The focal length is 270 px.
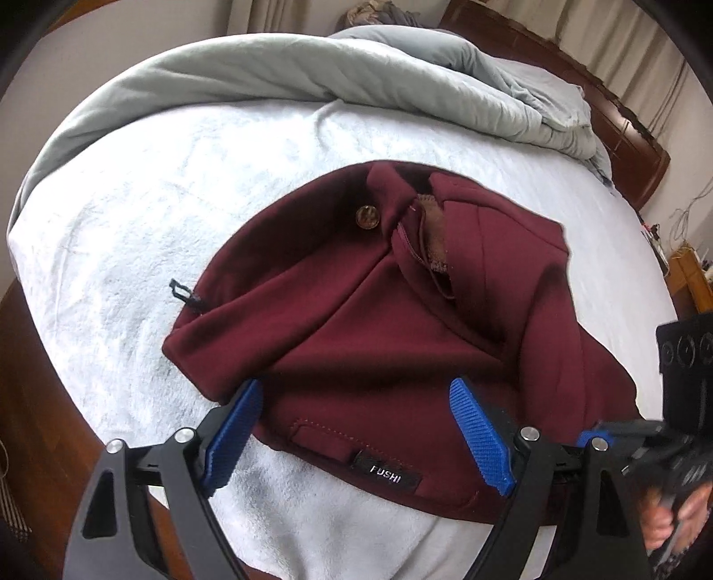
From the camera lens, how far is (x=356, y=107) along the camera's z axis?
377 millimetres

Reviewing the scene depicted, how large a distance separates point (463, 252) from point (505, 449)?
128 millimetres

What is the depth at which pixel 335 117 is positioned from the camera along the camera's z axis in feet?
1.081

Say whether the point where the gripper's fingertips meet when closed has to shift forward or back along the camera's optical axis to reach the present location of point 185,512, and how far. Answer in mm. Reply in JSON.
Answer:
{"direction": "back", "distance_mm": 90}

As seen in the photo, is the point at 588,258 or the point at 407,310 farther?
the point at 588,258

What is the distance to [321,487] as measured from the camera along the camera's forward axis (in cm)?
12.7

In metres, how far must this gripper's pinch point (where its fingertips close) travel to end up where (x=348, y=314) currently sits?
0.040

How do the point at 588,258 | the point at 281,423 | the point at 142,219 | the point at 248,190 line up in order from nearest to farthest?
the point at 281,423 < the point at 142,219 < the point at 248,190 < the point at 588,258

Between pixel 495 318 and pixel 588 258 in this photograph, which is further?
pixel 588 258

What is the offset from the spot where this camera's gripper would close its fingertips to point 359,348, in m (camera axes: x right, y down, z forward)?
(0.002, -0.013, 0.013)

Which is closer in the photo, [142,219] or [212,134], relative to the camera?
[142,219]

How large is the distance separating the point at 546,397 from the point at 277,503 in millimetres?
175

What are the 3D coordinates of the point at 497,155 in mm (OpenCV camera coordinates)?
(311, -332, 487)

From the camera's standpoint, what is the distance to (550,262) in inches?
6.08

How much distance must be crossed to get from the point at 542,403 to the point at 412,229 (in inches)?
5.82

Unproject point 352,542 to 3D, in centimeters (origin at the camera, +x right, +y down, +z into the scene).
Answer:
(-0.2, 13.5, 11.5)

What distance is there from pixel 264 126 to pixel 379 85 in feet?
0.764

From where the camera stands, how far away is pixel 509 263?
158 mm

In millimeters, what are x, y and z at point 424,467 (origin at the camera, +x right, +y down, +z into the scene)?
(36, 86, 126)

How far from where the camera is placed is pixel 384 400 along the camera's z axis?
0.141 meters

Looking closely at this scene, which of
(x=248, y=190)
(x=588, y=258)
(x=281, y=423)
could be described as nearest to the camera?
(x=281, y=423)

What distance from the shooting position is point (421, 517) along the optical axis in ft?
0.427

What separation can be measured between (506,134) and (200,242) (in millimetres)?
762

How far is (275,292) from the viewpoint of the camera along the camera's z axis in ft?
0.494

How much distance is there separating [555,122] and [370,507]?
1.131 m

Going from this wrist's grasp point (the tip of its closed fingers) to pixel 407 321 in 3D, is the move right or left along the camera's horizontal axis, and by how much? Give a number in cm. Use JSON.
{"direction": "right", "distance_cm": 3.2}

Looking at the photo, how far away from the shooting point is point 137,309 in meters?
0.131
